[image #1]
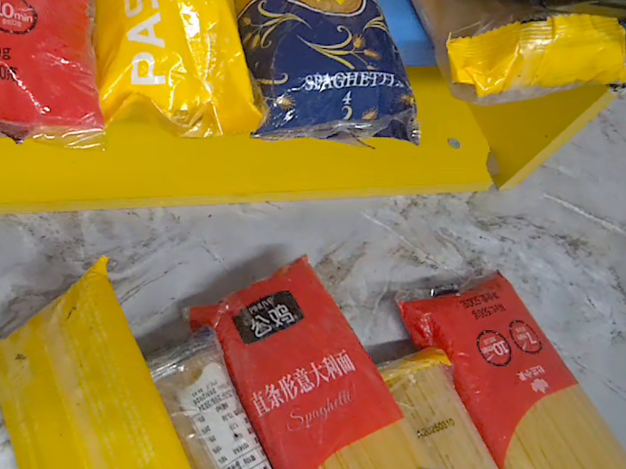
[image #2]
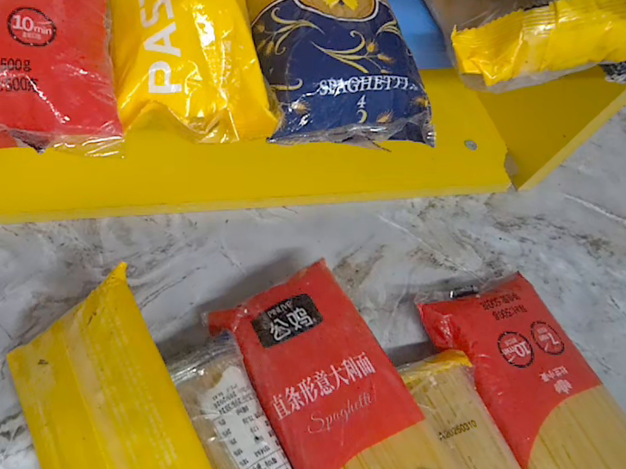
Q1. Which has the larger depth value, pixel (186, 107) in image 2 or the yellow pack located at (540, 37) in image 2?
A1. The yellow pack located at (540, 37) in image 2, it's more distant.

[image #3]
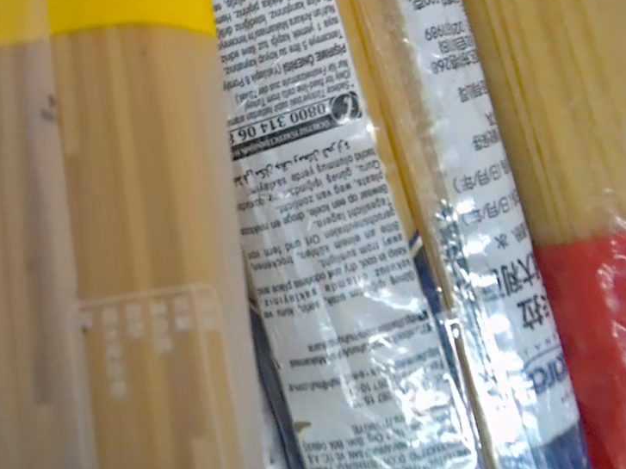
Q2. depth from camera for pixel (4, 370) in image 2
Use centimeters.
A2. Approximately 31.9 centimeters.

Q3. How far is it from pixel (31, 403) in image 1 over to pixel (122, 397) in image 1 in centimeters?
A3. It's about 5.1 centimeters.

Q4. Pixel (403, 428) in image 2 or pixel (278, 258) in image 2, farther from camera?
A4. My answer is pixel (278, 258) in image 2.

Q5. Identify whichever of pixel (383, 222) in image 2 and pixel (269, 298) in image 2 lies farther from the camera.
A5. Pixel (383, 222) in image 2 is the farther one.

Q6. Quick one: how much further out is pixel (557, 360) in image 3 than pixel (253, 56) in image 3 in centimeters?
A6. Roughly 3.5 centimeters farther from the camera.

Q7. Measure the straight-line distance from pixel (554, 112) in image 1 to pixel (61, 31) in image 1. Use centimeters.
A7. 36.7 centimeters

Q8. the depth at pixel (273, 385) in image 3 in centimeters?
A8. Depth: 15.7 centimeters.

